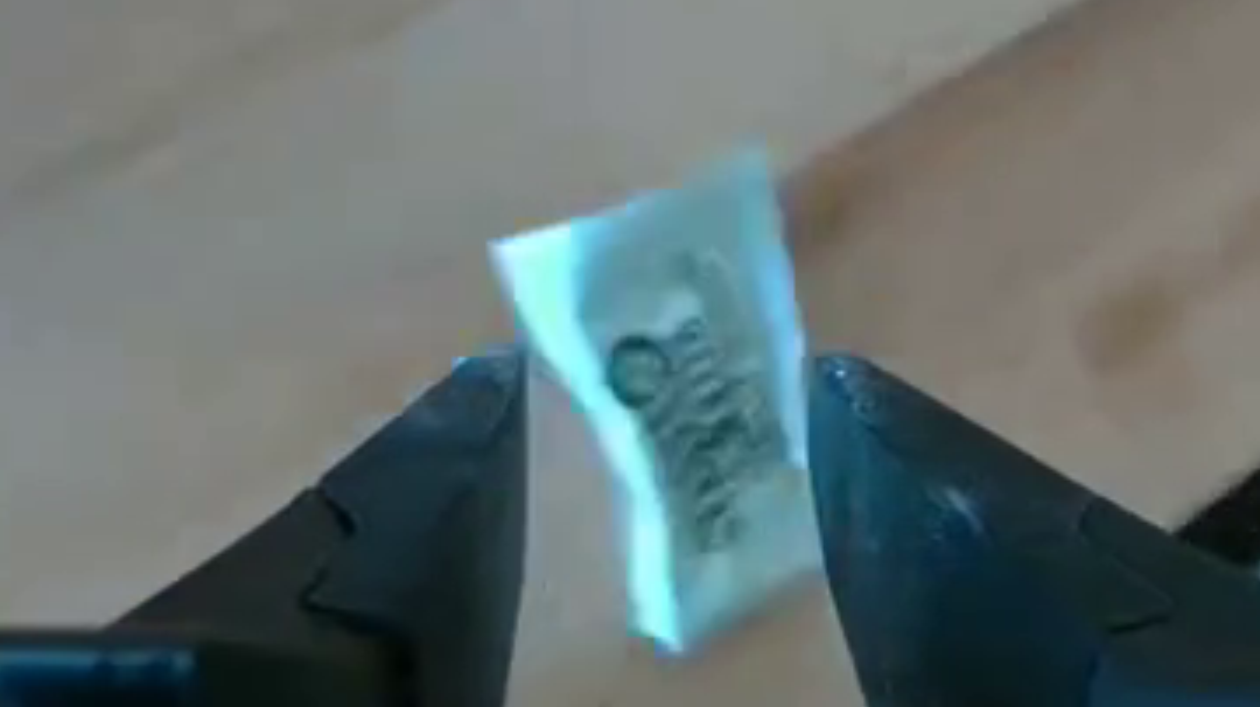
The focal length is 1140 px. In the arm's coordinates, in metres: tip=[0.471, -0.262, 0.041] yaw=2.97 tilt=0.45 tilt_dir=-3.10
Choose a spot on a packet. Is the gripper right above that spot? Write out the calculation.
Packet: at (652, 288)
Where the gripper would land: (567, 324)
Offset right in the image ≈ 0.012 m
Offset up in the image ≈ 0.003 m
Image right, in the arm's axes = (cos(yaw), sin(yaw)) = (cos(2.97), sin(2.97)) = (-0.985, 0.171)
Image up, in the arm's axes = (-sin(yaw), cos(yaw)) = (-0.171, -0.985)
Move = offset right × image right + offset up × image up = 0.012 × (-0.985, 0.171) + 0.003 × (-0.171, -0.985) = (-0.012, -0.001) m
Goal = tip + move = (0.471, -0.262) + (-0.012, -0.001) = (0.459, -0.263) m
Length of the move = √((-0.012)² + (-0.001)²) = 0.012 m
Lined up (within 0.02 m)? 0.012 < 0.02, so yes
